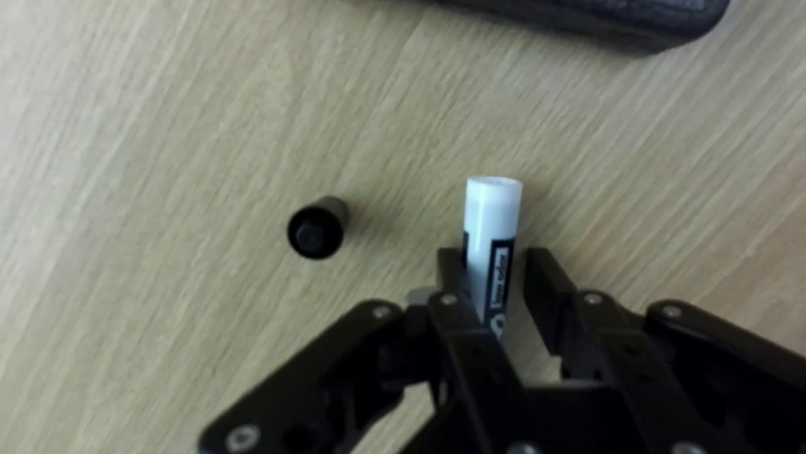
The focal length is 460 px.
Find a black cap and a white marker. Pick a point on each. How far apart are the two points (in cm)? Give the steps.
Black cap: at (317, 224), depth ≈ 15.1 cm
White marker: at (493, 193), depth ≈ 15.6 cm
Offset across the image ≈ 6.0 cm
Depth offset = 15.6 - 15.1 = 0.5 cm
Distance = √(offset across the image² + depth offset²) = √(6.0² + 0.5²) = 6.0 cm
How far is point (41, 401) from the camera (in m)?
0.211
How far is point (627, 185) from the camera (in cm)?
17.1
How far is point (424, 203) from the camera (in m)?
0.177
